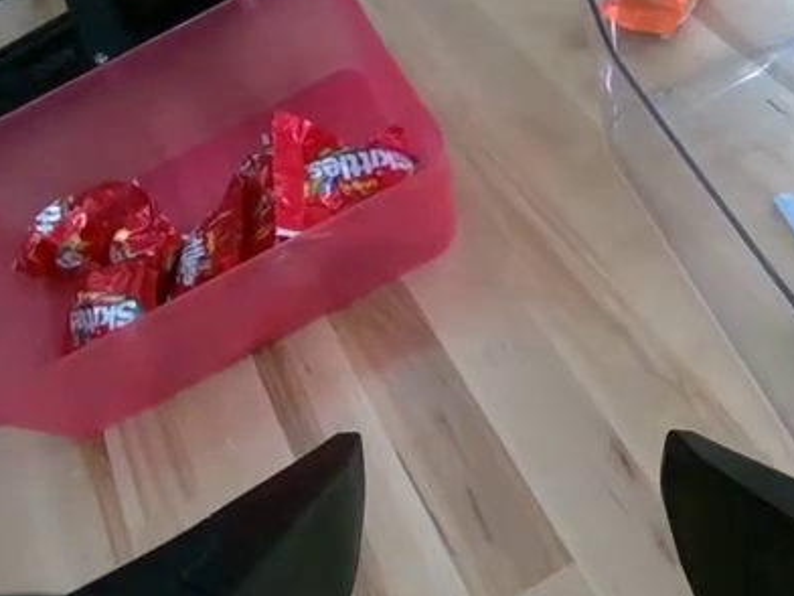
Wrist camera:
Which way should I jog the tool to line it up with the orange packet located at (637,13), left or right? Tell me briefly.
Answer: Right, I think.
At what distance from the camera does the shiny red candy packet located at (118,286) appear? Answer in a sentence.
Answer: That's 346 mm.
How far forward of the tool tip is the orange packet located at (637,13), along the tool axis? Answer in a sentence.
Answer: The orange packet located at (637,13) is 318 mm ahead.
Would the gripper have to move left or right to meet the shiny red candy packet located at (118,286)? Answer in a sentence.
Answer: It's left for the shiny red candy packet located at (118,286).
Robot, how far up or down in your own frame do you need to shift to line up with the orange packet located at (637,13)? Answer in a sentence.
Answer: I'd say 103 mm up.
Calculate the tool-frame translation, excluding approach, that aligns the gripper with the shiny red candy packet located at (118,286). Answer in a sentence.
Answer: To center the shiny red candy packet located at (118,286) on the tool axis, the gripper moves 193 mm left and 36 mm down.
